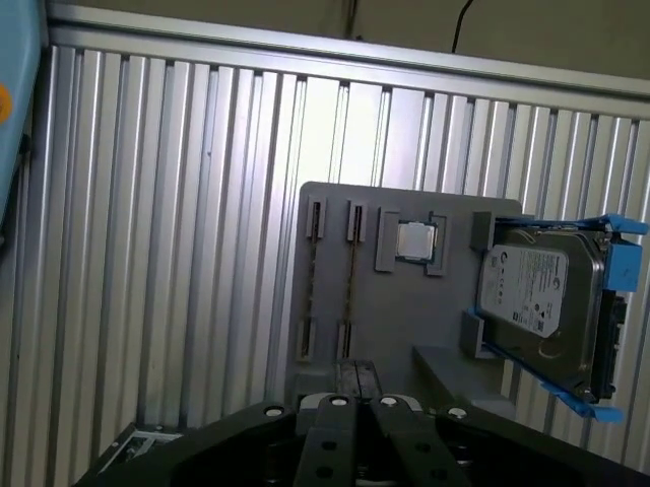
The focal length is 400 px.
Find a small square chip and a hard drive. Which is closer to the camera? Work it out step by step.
Small square chip: pixel (415, 242), depth ≈ 35.8 cm
Hard drive: pixel (543, 294), depth ≈ 27.1 cm
Compare the depths: 27.1 < 35.8
Answer: hard drive
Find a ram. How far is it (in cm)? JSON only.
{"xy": [350, 285], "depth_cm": 36.3}
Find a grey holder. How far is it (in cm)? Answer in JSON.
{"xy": [406, 305], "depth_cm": 37.0}
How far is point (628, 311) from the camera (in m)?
0.385
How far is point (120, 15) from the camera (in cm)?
35.2
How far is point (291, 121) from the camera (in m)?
0.363
